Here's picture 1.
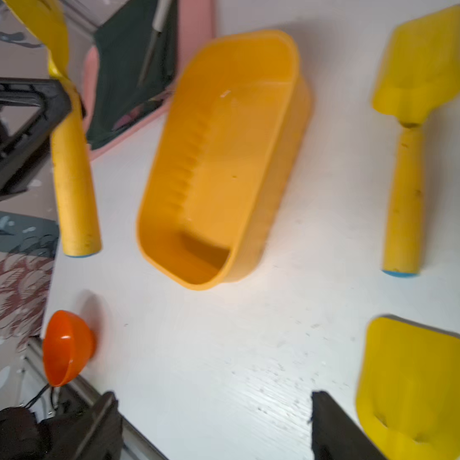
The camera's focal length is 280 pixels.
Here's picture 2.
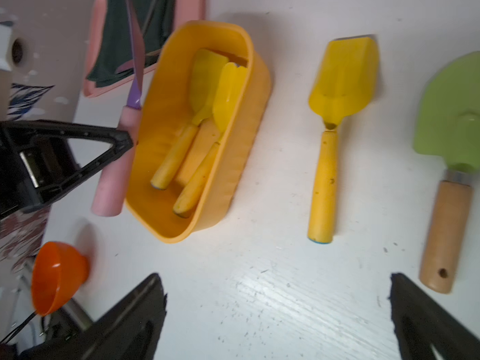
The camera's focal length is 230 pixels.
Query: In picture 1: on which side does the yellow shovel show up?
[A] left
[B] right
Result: [B]
